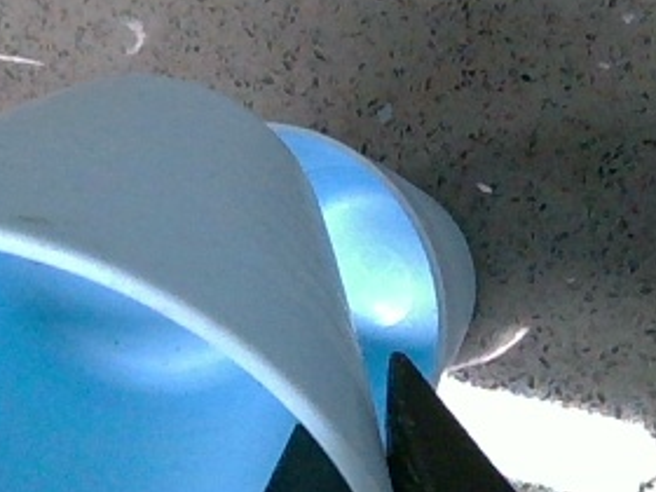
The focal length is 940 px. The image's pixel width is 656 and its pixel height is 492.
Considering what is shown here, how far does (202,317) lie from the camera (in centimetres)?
7.3

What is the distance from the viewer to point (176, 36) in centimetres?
28.3

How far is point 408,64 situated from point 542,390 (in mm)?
94

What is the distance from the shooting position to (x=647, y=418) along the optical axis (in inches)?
9.52

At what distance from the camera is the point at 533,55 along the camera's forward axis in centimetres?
24.6

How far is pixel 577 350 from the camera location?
0.809ft

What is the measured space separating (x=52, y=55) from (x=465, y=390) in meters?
0.168

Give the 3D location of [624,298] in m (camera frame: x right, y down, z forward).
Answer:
(0.074, 0.013, 0.242)

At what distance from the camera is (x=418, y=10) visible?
0.256m

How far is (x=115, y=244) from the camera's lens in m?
0.074

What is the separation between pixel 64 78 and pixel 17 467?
182 millimetres

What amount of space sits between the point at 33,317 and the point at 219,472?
0.042 m

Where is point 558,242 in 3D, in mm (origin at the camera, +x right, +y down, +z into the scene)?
(59, -1, 246)

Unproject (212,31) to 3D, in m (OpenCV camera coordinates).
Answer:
(-0.035, -0.065, 0.279)

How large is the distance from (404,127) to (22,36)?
0.447ft

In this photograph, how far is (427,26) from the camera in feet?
0.838

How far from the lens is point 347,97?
0.867ft
